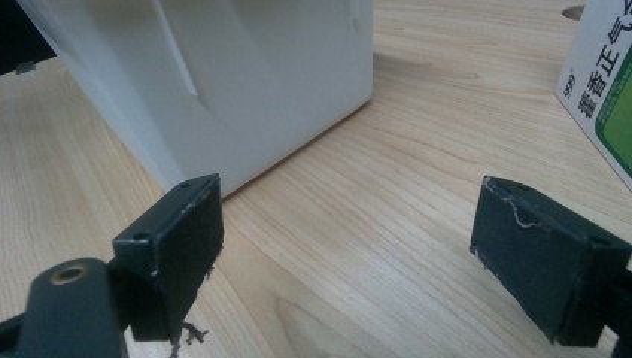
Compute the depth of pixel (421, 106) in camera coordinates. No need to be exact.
23 cm.
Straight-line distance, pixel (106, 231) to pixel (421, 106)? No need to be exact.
22 cm.
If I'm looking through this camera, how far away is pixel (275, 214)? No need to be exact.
17 cm.
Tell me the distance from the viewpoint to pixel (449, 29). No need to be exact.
33 cm.
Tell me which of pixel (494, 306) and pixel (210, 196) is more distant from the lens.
Pixel (494, 306).
